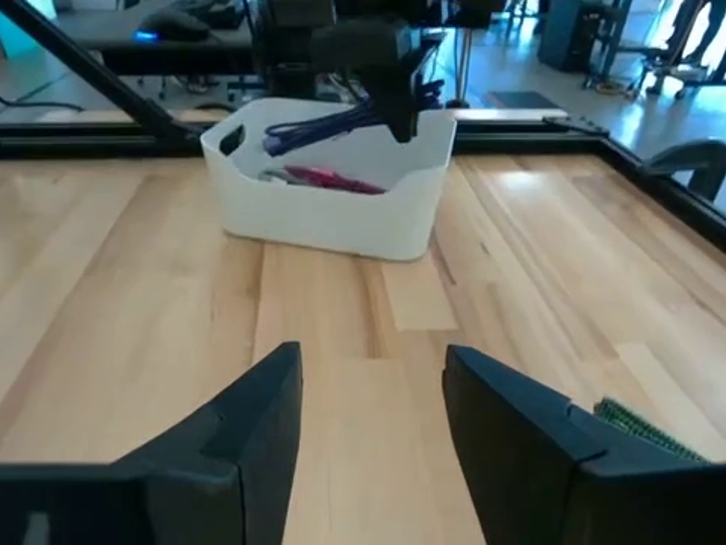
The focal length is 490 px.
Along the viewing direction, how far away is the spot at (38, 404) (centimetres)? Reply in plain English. The camera's distance to the spot at (38, 404) comes out to 25.8 cm.
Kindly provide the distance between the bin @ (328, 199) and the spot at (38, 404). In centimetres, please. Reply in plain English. The distance from the bin @ (328, 199) to the spot at (38, 404) is 22.8 cm.
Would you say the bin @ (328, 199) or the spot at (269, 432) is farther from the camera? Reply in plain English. For the bin @ (328, 199) versus the spot at (269, 432), the deeper object is the bin @ (328, 199).
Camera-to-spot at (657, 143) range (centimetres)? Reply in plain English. The camera's distance to the spot at (657, 143) comes out to 299.4 cm.
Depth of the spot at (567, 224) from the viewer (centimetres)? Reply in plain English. The spot at (567, 224) lies at roughly 46.2 cm from the camera.
